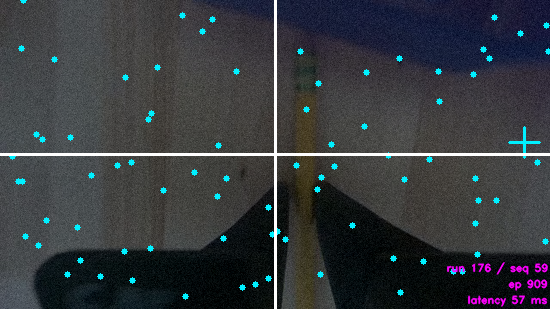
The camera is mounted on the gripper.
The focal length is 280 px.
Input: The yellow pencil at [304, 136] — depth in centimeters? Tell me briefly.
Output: Roughly 9.3 cm from the viewpoint.
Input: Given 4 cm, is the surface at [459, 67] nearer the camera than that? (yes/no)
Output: No.
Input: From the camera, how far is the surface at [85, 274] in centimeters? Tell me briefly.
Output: Looks like 3.4 cm.
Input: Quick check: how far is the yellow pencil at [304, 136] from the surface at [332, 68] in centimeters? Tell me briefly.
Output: The distance is about 2.5 cm.
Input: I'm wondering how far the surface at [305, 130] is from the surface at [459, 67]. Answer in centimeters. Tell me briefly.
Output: Around 5.3 cm.
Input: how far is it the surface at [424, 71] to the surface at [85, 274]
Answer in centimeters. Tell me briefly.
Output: About 10.4 cm, straight-line.
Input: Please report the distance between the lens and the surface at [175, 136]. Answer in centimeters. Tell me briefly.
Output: I'd say 9.3 cm.
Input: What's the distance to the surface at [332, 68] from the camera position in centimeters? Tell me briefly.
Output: Roughly 9.3 cm.
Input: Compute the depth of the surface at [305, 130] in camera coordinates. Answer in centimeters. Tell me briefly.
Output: 9.3 cm, roughly.
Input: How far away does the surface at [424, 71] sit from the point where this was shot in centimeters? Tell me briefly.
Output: Its depth is about 9.3 cm.
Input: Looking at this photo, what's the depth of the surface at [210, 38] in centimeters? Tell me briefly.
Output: It's roughly 9.0 cm from the lens.
